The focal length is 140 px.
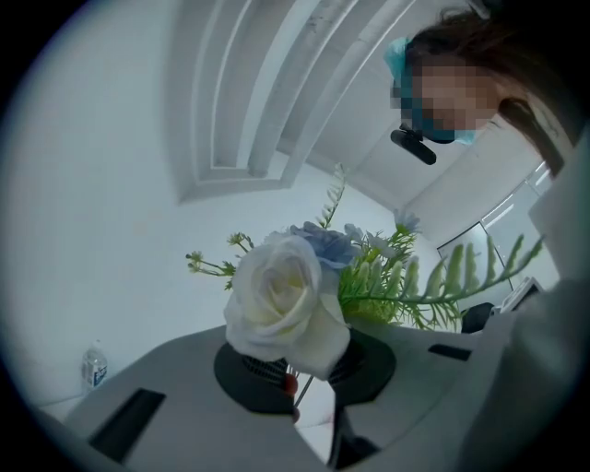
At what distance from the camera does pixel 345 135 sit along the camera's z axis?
1590 millimetres

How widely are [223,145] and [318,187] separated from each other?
0.77 m

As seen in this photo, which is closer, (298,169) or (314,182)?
(298,169)

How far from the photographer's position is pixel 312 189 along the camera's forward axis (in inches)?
41.92

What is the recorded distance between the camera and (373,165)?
1.87 m

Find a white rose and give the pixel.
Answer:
(281, 300)

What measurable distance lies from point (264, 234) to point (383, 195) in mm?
2473

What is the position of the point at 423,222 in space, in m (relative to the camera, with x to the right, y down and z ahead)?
(2.408, -0.288, 2.098)

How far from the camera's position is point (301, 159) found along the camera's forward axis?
78.0cm

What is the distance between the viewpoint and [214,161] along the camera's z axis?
76.2cm

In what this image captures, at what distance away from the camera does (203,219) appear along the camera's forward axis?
568 millimetres

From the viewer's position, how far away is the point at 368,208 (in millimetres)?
1320

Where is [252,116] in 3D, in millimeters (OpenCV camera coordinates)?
(-248, -674, 608)

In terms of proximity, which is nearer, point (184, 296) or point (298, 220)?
point (184, 296)

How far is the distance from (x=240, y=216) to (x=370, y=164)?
2129 mm

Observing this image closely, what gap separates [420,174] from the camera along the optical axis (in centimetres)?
180.8

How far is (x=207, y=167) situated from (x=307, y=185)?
0.72 metres

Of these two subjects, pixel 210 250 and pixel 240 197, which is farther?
pixel 240 197
